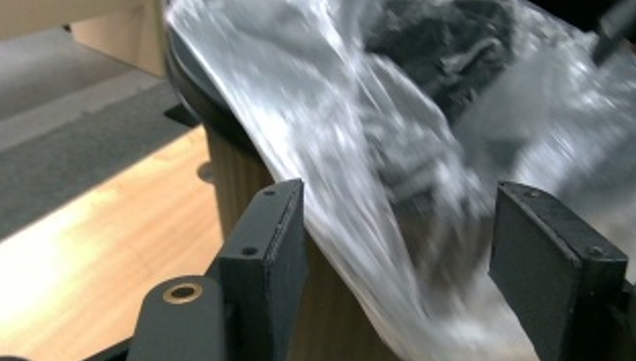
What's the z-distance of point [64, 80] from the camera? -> Roughly 6.6 feet
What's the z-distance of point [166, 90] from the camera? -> Roughly 6.6 feet
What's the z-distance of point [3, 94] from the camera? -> Roughly 6.2 feet
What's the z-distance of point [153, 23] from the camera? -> Roughly 6.5 feet
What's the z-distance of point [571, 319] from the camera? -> Roughly 0.2 feet
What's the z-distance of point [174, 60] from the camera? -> Roughly 0.6 feet
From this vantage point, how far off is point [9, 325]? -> Roughly 1.3 feet
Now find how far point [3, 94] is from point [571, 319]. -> Roughly 7.4 feet
